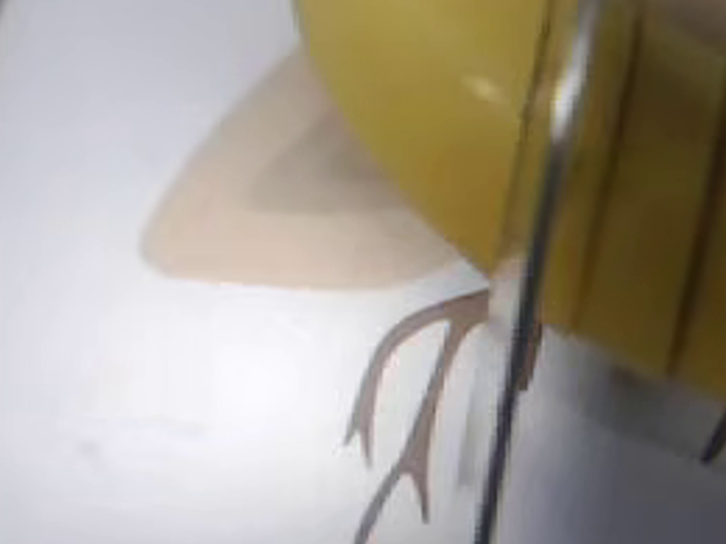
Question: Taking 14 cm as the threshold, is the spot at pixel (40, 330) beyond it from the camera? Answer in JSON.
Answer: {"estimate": true}

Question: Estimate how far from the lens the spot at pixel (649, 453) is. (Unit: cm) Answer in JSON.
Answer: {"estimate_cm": 17.2}

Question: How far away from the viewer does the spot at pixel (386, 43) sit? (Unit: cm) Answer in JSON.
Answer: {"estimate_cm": 14.7}

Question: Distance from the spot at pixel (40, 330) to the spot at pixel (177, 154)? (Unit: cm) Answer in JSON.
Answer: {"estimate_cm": 2.9}

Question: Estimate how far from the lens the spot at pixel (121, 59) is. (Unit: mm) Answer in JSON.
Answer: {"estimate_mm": 178}

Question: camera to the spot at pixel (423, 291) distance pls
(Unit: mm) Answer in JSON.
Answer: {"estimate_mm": 174}

